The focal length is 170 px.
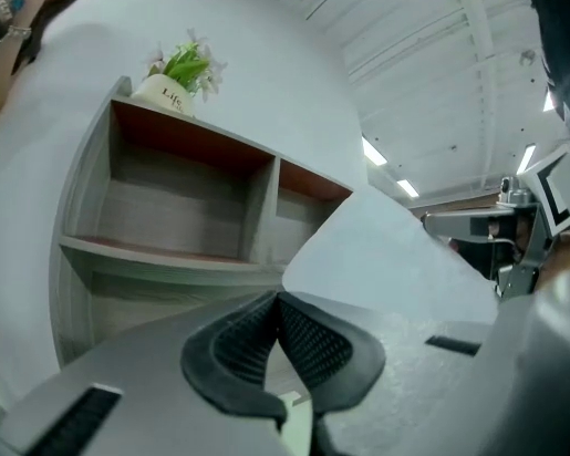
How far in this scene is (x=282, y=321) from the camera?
10.3cm

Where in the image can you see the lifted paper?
(395, 263)

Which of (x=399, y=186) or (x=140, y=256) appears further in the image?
(x=399, y=186)

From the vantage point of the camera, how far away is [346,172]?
70.4 centimetres

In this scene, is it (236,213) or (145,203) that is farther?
(236,213)

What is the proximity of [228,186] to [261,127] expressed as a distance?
0.748 feet

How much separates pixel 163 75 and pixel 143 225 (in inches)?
11.06

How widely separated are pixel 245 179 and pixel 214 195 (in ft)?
0.297

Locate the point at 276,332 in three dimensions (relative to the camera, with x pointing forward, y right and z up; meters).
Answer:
(0.107, -0.006, -0.073)

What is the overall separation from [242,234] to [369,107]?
8.856 feet

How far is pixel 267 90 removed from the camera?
47.9cm

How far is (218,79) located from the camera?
26.4cm

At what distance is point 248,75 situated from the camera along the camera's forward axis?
436 mm

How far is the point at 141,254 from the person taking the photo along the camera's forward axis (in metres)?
0.170

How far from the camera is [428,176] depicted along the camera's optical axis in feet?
11.298

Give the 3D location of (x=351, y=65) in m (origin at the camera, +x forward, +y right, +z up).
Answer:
(1.374, 0.807, 1.868)

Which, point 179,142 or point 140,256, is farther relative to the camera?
point 179,142

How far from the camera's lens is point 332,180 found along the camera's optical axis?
15.99 inches
